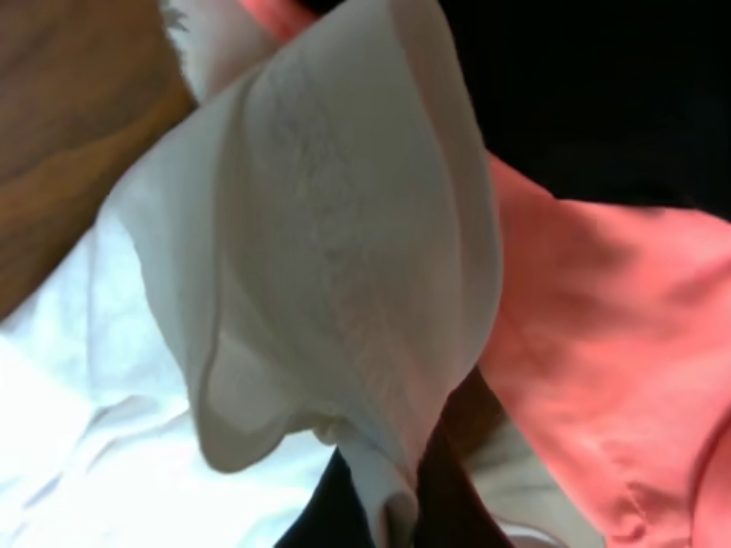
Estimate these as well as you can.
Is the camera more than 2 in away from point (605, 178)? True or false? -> True
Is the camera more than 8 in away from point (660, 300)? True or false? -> False
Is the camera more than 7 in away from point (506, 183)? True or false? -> False
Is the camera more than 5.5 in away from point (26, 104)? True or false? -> True
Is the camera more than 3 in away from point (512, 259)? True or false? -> True
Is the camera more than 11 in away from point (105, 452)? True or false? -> False
